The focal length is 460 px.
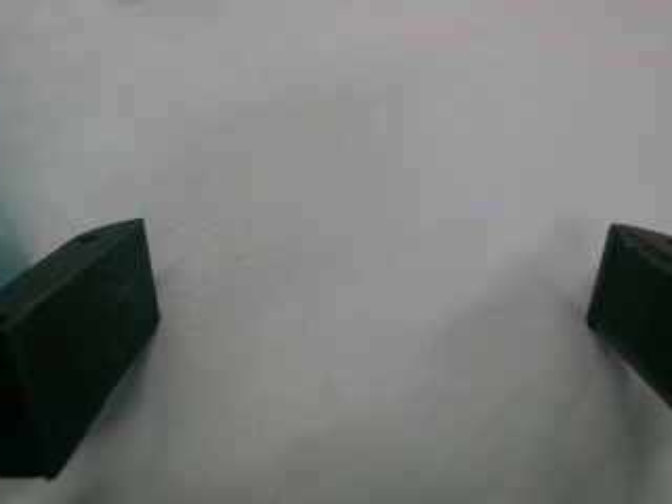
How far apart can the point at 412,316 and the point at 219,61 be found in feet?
0.283

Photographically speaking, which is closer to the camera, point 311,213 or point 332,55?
point 311,213

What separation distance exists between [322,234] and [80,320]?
0.173 feet

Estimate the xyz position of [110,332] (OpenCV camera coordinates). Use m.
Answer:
(-0.036, 0.013, 0.074)

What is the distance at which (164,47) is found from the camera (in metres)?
0.127

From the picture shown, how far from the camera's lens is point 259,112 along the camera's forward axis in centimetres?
11.8

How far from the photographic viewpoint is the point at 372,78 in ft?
0.406

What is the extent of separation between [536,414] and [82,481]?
0.285 feet

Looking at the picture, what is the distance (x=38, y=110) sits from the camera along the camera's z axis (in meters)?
0.118

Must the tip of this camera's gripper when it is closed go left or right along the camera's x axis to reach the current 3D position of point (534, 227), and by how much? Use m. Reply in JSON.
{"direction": "right", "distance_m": 0.040}

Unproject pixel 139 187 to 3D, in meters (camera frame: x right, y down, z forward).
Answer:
(-0.047, -0.015, 0.109)

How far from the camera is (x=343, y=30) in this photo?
131 millimetres

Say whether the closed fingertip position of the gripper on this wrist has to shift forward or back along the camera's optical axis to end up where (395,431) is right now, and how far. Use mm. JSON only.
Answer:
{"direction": "back", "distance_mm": 20}

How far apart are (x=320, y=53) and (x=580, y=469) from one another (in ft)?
0.384

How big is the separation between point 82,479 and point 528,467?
8.3 centimetres

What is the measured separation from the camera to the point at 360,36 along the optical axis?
13.0 centimetres

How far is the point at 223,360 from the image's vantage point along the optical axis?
0.305 feet

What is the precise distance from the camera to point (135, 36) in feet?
0.422

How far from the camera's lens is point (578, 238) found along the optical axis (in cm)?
10.5

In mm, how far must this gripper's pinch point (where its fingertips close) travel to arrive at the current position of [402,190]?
14

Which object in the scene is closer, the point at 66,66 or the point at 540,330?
the point at 540,330

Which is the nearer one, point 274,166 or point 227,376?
point 227,376

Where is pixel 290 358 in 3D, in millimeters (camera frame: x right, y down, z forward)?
(-9, 22, 93)

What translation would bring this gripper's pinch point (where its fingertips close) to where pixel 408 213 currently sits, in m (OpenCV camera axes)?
(0.010, -0.005, 0.000)

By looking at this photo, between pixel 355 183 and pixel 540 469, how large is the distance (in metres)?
0.071
